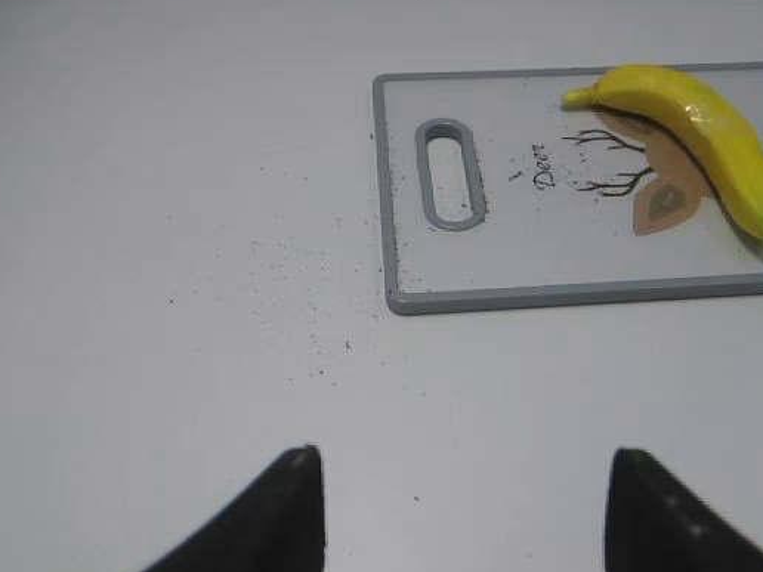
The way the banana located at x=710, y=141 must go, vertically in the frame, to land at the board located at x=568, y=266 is down.
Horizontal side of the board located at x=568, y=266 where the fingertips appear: left
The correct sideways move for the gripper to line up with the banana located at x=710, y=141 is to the right.
